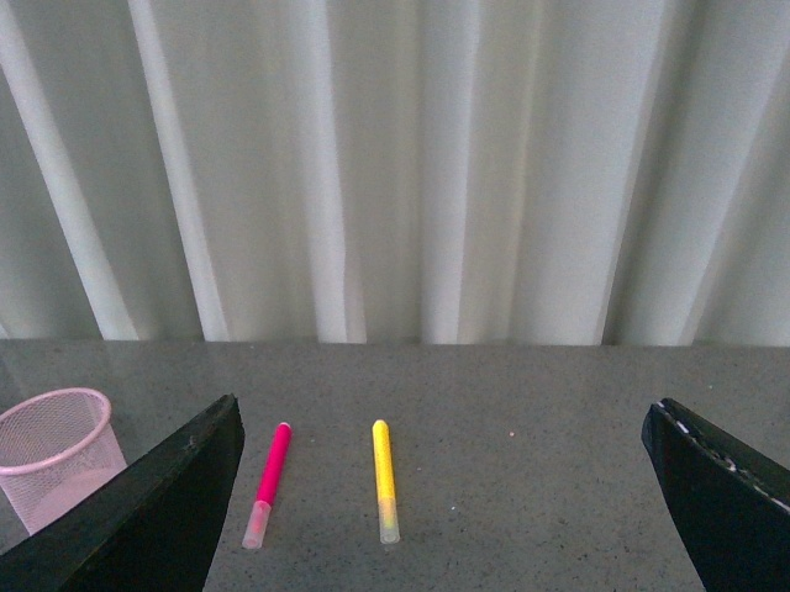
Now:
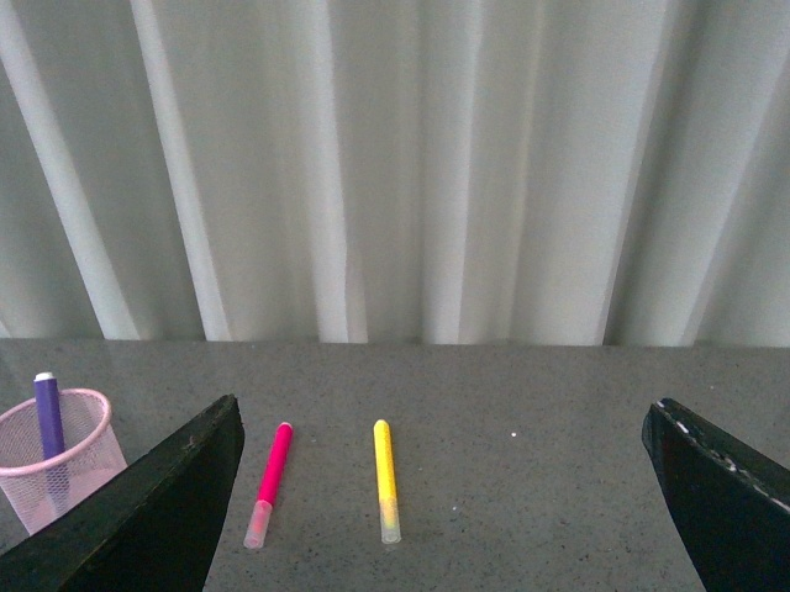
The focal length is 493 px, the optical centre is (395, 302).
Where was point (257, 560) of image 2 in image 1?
[256, 560]
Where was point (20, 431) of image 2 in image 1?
[20, 430]
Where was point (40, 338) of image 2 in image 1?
[38, 339]
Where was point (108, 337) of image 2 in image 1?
[106, 338]
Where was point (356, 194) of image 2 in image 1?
[354, 194]
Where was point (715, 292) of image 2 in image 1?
[713, 292]
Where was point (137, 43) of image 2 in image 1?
[135, 44]
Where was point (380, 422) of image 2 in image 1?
[379, 422]
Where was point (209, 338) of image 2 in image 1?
[207, 339]
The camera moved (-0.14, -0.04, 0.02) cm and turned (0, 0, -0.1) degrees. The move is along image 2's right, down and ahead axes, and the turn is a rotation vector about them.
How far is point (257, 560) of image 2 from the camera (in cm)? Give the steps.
Match in image 1: (256, 560)
Lens distortion: small
Corrected for the turn = (256, 560) rotated by (0, 0, 0.1) degrees = (256, 560)
Parallax in x = 256 − 257 = -1 px, too small to triangulate
Estimated depth ≈ 37.9 cm
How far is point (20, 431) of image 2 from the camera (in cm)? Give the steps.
Match in image 1: (20, 430)
Lens distortion: small
Corrected for the turn = (20, 430) rotated by (0, 0, 0.1) degrees = (20, 429)
Parallax in y = 429 − 431 = -2 px, too small to triangulate
Estimated depth ≈ 38.5 cm
